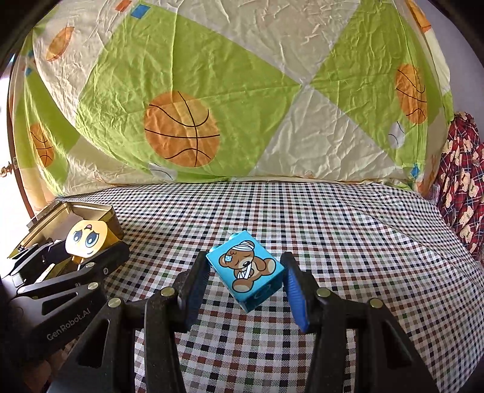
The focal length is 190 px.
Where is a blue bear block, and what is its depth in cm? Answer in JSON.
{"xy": [251, 273], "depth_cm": 9.8}
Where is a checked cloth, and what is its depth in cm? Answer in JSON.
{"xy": [372, 240], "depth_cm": 22.6}
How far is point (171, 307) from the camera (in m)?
0.068
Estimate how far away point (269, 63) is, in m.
0.255
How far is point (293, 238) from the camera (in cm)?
24.4
